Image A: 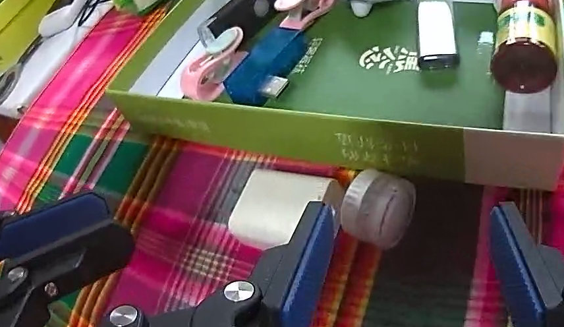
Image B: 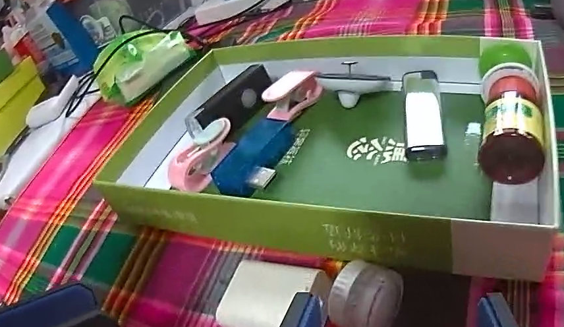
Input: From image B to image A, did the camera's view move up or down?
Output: Down.
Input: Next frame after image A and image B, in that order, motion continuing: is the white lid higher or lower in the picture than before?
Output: Lower.
